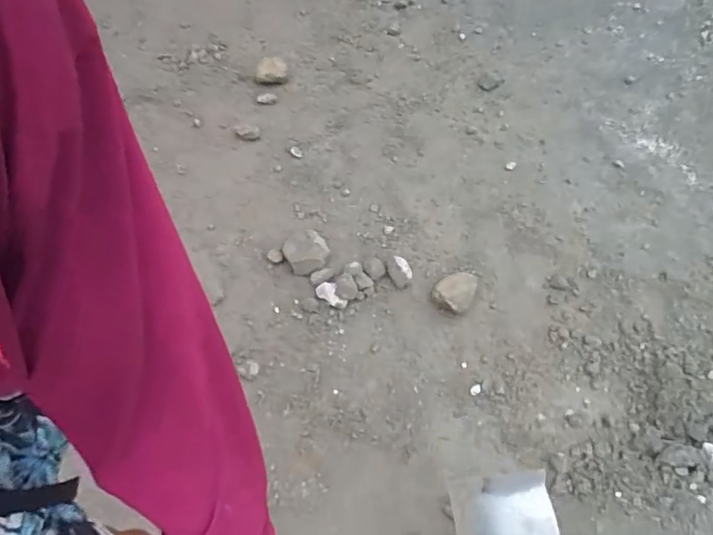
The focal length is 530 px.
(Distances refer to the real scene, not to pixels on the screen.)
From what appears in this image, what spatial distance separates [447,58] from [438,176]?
0.540m

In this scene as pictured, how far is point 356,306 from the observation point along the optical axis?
1352 mm

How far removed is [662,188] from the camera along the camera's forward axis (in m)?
1.592

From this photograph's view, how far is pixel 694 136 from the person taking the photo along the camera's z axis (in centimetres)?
171.0

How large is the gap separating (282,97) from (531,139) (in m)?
0.822

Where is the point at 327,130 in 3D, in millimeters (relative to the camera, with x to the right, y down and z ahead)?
(-90, -433, 1672)

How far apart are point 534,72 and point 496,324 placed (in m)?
1.007

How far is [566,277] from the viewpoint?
1.412 meters

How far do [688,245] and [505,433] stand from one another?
0.786 m

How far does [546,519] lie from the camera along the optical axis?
0.916m

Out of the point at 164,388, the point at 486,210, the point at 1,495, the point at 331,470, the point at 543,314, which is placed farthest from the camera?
the point at 486,210

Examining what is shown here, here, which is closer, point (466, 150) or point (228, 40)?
point (466, 150)

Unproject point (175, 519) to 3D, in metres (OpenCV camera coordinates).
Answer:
(-0.138, 0.192, 0.402)

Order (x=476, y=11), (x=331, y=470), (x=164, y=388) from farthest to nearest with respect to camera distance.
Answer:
(x=476, y=11) → (x=331, y=470) → (x=164, y=388)

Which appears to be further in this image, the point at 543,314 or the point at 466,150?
the point at 466,150

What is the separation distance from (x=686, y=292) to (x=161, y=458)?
1459 millimetres

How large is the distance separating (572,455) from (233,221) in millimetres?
1032

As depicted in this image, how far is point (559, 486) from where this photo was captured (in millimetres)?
1146

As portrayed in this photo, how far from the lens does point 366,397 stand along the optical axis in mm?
1246

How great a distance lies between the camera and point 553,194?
5.130 ft

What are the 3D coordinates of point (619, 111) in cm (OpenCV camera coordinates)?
(87.7, -52.1, 176.4)

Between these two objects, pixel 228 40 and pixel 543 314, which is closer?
pixel 543 314

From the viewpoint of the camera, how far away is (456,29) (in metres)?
1.964
